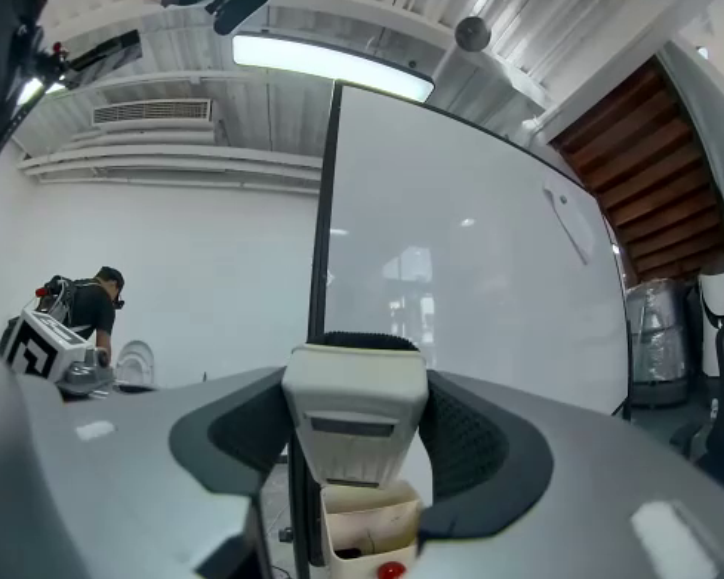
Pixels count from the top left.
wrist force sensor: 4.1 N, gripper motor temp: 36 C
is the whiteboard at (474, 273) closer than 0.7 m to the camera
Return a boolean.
True
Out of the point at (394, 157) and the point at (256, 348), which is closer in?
The point at (394, 157).
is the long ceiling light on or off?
The long ceiling light is on.
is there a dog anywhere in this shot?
No, there's no dog in view.
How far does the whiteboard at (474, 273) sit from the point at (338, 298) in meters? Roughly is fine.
Roughly 0.25 m in a straight line.
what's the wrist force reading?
The wrist force sensor reads 4.1 N.
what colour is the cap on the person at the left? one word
Black
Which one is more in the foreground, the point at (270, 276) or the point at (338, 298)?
The point at (338, 298) is in front.
